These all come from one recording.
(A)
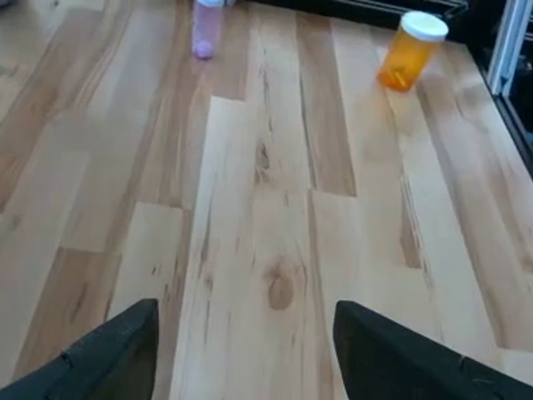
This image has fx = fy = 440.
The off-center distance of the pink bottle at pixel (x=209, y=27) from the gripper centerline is 0.018 m left.
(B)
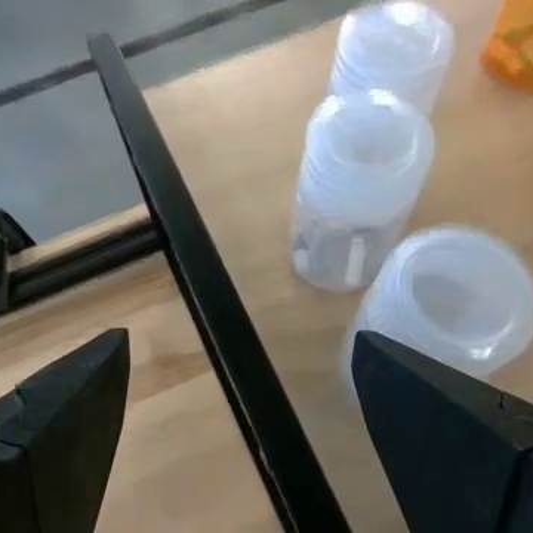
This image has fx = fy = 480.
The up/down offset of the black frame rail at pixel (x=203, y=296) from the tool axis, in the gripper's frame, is 0.003 m up.
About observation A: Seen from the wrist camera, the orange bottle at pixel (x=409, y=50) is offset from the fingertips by 0.186 m right.
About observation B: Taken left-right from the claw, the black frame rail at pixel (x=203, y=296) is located 0.011 m left.
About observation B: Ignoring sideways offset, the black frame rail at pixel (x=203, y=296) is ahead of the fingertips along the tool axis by 0.027 m.
